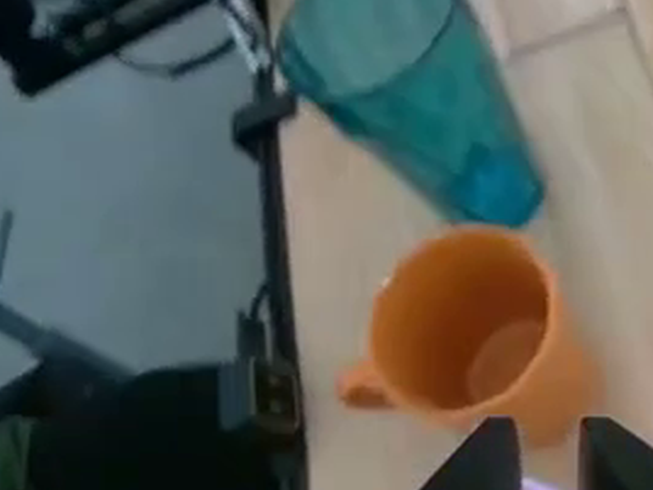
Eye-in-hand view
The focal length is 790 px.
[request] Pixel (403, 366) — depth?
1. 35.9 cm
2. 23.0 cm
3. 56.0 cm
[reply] 1. 35.9 cm
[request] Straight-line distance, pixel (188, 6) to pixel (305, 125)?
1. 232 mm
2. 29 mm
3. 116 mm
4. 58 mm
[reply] 1. 232 mm
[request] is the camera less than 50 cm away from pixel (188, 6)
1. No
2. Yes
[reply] 1. No
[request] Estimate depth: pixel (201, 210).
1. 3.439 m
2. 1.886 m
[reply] 2. 1.886 m
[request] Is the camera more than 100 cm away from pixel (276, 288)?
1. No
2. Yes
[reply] 1. No
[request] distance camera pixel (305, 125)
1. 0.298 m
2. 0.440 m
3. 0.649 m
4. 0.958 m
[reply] 3. 0.649 m
